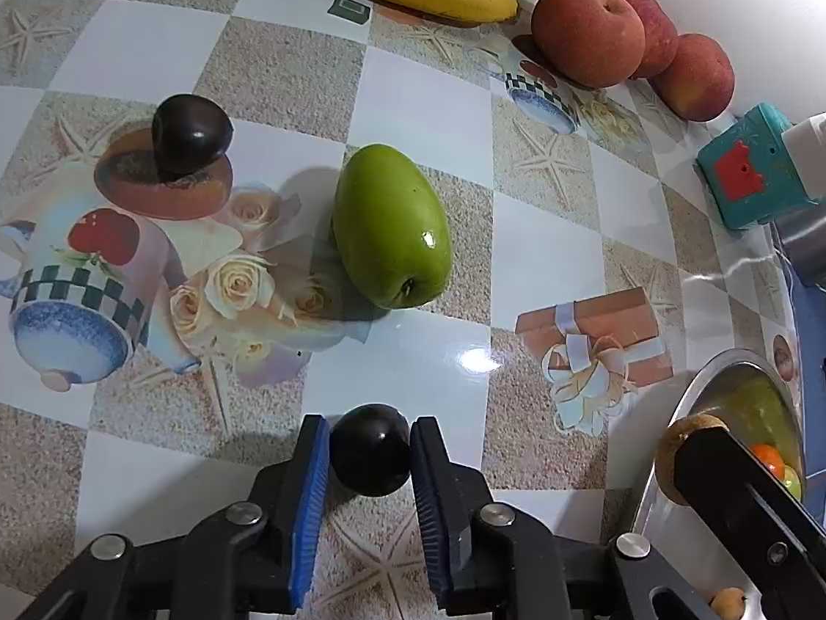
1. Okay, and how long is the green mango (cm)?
Roughly 5.5 cm.
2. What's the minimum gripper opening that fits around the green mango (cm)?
Roughly 3.6 cm.
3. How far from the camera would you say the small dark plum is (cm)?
Roughly 12.0 cm.
